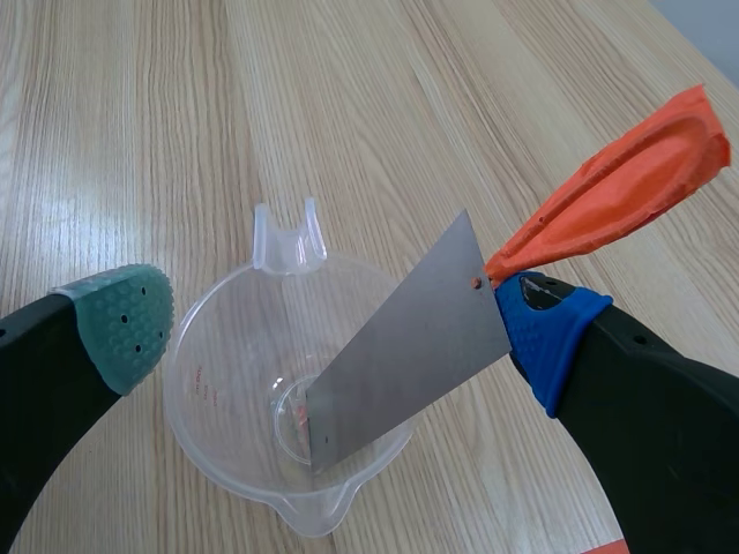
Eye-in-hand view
Euclidean the orange ribbon located at <624, 184>–the grey metal plate located at <404, 353> (centimetres) = 7.5
the grey metal plate located at <404, 353> camera depth (centimetres) = 13.6
farther of the orange ribbon located at <624, 184> and the point at <248, 290> = point at <248, 290>
the point at <385, 92> depth estimate (centimetres) = 36.3
